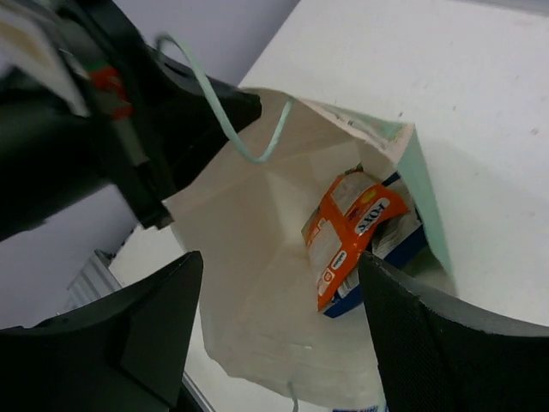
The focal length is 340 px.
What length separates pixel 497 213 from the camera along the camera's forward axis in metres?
0.397

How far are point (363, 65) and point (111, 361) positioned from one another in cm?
56.8

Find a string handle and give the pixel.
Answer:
[225, 123]

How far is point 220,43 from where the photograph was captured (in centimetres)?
62.4

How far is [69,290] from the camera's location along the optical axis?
658mm

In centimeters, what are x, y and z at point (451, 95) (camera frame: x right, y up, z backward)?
(23.7, 16.1, -46.5)

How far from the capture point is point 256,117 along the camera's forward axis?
217 millimetres

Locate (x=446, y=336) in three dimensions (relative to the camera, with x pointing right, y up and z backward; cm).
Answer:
(3.4, -2.6, -7.0)

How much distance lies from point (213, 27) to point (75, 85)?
57.6 centimetres

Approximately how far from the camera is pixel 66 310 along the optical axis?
2.120 feet

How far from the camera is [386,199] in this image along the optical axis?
1.053ft

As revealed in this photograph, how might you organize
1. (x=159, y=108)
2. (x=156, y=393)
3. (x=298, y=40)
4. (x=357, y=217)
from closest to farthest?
(x=156, y=393) < (x=159, y=108) < (x=357, y=217) < (x=298, y=40)

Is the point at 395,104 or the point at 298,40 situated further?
the point at 298,40

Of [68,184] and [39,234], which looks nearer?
[68,184]

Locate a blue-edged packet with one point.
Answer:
(390, 249)

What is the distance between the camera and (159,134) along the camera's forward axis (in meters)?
0.159

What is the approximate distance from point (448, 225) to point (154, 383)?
40.3cm

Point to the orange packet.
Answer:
(347,236)

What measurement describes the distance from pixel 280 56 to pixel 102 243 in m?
0.501

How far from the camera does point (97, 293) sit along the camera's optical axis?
0.625 metres
